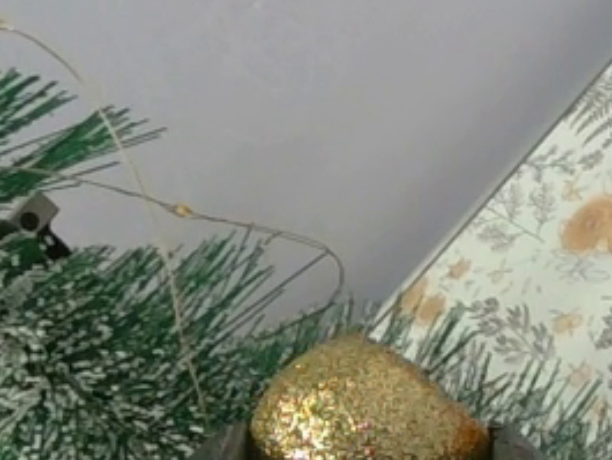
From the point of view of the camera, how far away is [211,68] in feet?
2.330

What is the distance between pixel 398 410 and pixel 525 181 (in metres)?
0.578

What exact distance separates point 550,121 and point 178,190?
1.011ft

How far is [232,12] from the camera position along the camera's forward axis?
70.0 cm

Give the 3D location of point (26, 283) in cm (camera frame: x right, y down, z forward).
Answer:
(-5.3, 1.1, 17.8)

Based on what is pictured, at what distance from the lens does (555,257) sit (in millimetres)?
595

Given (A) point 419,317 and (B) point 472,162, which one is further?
(B) point 472,162

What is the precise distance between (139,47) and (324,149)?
0.163m

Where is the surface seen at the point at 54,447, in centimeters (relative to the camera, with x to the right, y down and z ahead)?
(-4.8, 4.1, 17.2)

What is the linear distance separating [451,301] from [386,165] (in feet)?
0.510

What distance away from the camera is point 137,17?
0.688m

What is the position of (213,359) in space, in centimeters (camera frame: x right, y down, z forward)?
(-2.1, 2.9, 20.3)

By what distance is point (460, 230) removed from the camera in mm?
716

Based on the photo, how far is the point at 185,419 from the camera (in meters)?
0.188

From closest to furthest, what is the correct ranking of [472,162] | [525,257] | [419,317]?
1. [525,257]
2. [419,317]
3. [472,162]

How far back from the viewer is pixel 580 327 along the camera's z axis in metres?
0.537

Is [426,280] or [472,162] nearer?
[426,280]

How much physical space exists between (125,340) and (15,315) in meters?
0.022

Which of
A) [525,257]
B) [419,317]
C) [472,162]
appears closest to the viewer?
[525,257]

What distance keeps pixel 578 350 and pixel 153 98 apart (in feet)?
1.221

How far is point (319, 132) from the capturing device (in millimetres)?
745

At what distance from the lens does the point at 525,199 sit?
667 mm
